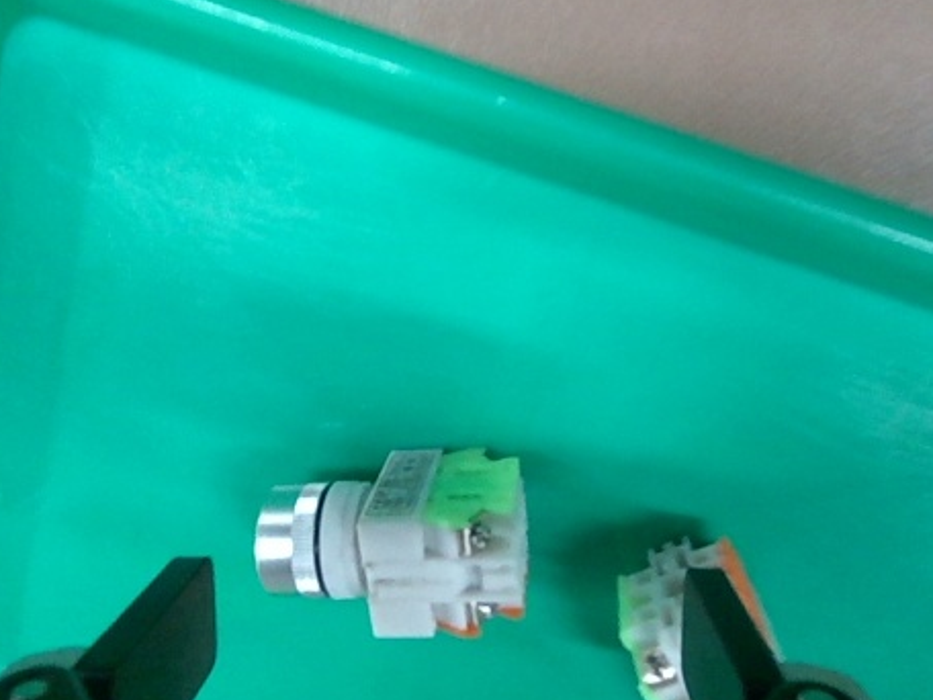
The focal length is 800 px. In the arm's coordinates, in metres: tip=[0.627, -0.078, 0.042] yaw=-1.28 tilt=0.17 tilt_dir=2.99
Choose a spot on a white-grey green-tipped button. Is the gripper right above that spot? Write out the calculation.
White-grey green-tipped button: pixel (402, 545)
Spot straight below the gripper: (454, 588)
Offset right in the picture: about -0.011 m
Offset up in the picture: about 0.011 m
Picture right, in the arm's axes = (cos(yaw), sin(yaw)) = (cos(-1.28), sin(-1.28)) = (0.287, -0.958)
Picture up, in the arm's axes = (-sin(yaw), cos(yaw)) = (0.958, 0.287)
Move = offset right * picture right + offset up * picture up = -0.011 * (0.287, -0.958) + 0.011 * (0.958, 0.287) = (0.007, 0.014) m
Target = tip + move = (0.627, -0.078) + (0.007, 0.014) = (0.634, -0.064) m
Distance to move = sqrt(0.007^2 + 0.014^2) = 0.016 m
Lined up (within 0.02 m)? 0.016 < 0.02, so yes
